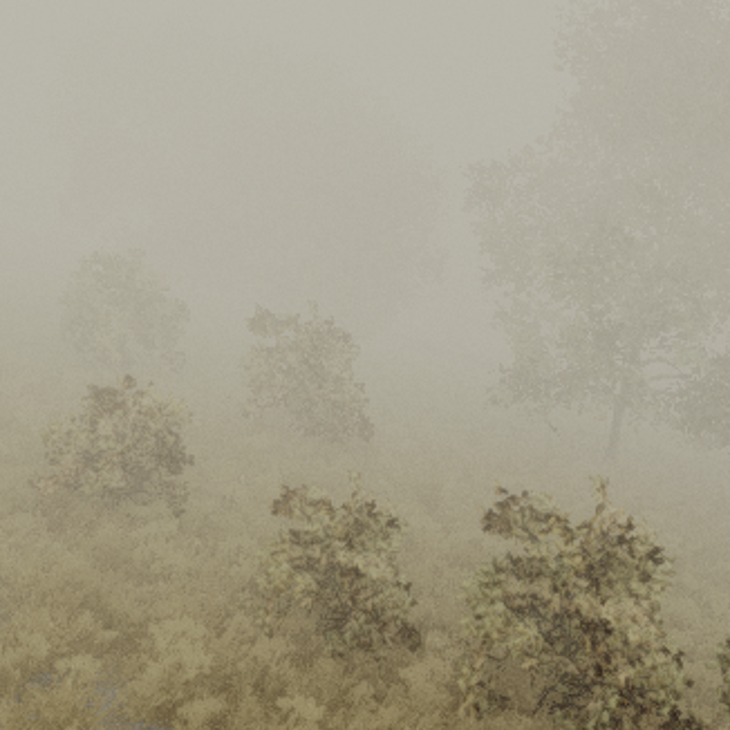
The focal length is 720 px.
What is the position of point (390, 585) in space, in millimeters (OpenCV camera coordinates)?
(367, 2675, 8713)

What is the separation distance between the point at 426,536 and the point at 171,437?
460cm

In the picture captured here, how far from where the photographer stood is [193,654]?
24.8 feet

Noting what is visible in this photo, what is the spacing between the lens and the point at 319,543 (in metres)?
8.83

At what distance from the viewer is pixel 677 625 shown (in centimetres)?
1166

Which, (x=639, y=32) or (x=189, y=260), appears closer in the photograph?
(x=639, y=32)

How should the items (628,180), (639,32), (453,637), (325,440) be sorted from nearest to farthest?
(453,637) → (325,440) → (639,32) → (628,180)

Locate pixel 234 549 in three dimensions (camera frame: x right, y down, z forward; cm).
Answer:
(-183, 276, 1116)

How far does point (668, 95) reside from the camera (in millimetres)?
20347

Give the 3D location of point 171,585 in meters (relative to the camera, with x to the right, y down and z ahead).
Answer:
(-2.37, 2.84, 9.77)

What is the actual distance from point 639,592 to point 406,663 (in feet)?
10.5

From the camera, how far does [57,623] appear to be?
26.5ft

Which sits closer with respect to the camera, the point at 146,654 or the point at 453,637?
the point at 146,654

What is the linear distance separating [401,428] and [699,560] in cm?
995

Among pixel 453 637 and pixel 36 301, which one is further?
pixel 36 301

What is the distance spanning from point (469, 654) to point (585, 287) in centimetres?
1617

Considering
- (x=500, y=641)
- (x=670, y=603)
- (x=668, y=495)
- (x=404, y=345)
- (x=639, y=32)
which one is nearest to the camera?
(x=500, y=641)

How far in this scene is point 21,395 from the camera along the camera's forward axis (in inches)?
687

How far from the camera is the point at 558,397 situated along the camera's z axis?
21.1 meters
